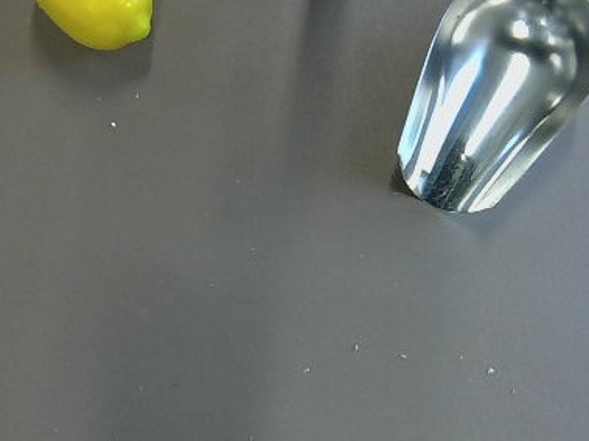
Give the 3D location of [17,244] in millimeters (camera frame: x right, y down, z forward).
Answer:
(-171, 15, 447)

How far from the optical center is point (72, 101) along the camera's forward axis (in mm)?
464

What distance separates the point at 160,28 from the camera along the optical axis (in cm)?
47.1

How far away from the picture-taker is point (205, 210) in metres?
0.45

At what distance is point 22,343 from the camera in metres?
0.44

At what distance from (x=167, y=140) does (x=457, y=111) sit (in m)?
0.18

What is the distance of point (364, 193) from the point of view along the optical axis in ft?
1.47

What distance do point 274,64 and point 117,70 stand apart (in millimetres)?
101

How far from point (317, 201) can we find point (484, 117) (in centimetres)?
11.2

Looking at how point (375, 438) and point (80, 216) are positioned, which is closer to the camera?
point (375, 438)

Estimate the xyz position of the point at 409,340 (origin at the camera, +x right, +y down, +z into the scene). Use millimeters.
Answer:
(69, 72, 429)

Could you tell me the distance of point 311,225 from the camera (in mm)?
444

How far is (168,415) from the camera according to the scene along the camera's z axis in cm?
42.6

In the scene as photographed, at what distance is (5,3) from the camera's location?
477 mm

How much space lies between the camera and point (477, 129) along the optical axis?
428 mm

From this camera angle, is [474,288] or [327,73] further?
[327,73]

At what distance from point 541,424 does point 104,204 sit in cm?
29.6

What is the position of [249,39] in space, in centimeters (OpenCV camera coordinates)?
(-2.9, -11.7, 46.8)

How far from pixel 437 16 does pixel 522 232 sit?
0.494ft

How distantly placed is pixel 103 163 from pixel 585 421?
13.05 inches
